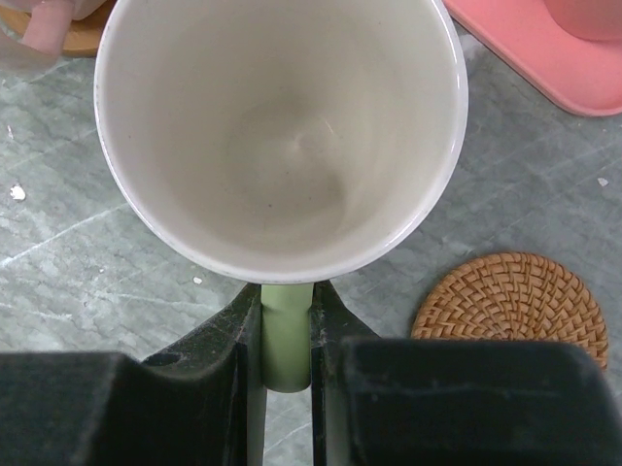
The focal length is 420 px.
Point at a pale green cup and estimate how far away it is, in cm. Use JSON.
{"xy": [279, 136], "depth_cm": 14.4}
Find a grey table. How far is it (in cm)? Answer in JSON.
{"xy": [7, 223], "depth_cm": 20.7}
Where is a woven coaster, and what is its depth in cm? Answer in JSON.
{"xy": [512, 309], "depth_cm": 21.7}
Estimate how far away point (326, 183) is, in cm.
14.1
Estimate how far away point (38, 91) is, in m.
0.20
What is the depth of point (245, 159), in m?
0.14
